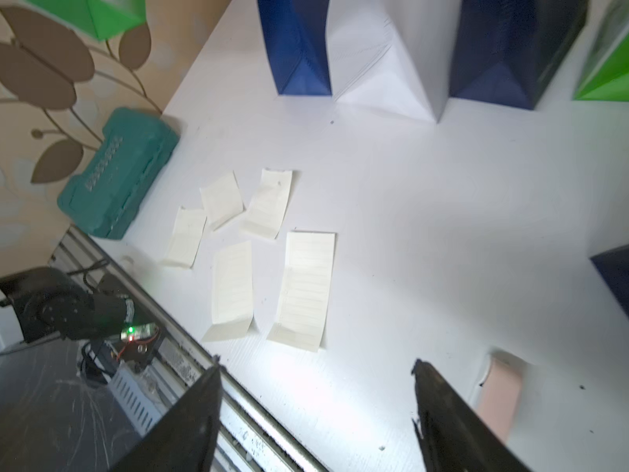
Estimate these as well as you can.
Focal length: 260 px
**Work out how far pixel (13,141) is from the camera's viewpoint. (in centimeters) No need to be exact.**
49 centimeters or so.

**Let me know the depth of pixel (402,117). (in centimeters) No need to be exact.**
37 centimeters or so.

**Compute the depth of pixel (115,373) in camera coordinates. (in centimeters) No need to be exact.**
Roughly 42 centimeters from the viewpoint.

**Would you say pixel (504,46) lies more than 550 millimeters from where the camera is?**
no

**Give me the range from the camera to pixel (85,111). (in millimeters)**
Approximately 553 millimeters.

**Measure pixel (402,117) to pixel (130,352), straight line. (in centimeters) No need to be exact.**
Roughly 52 centimeters in a straight line.

